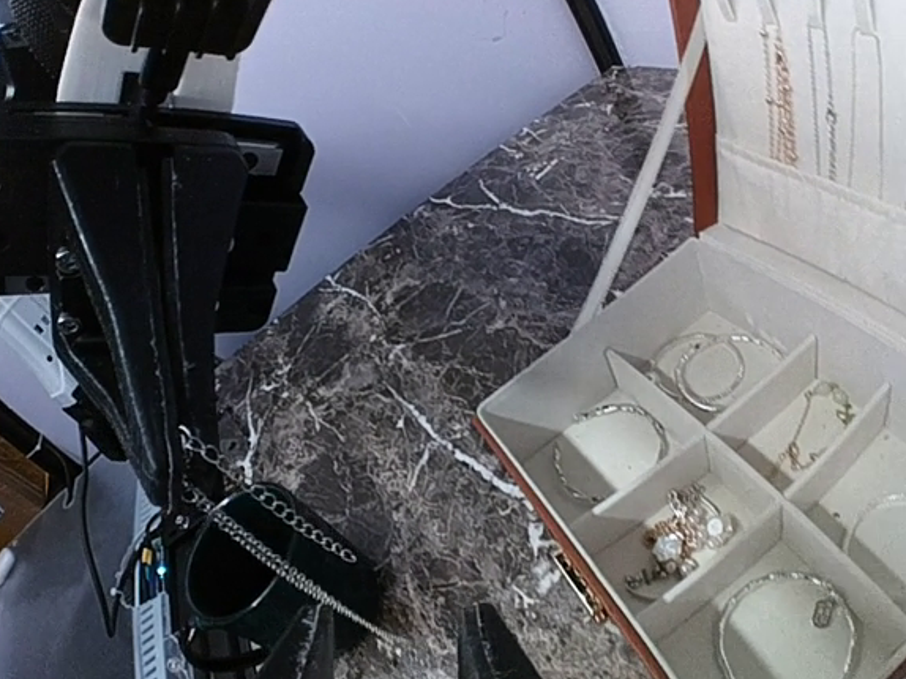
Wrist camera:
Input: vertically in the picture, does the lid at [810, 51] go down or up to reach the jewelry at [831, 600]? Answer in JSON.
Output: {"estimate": "down"}
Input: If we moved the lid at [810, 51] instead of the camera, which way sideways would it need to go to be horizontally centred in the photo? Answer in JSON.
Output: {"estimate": "left"}
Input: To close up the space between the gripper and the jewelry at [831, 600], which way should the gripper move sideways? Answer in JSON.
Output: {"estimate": "right"}
